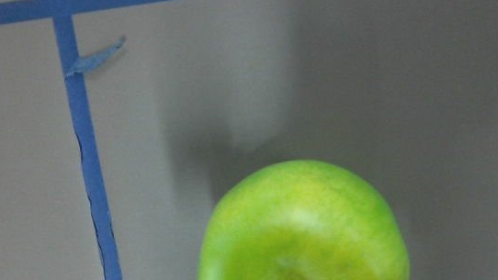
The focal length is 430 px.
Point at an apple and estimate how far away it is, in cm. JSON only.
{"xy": [303, 262], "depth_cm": 15.0}
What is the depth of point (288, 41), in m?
0.195
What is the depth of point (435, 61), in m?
0.192
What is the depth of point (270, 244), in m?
0.152
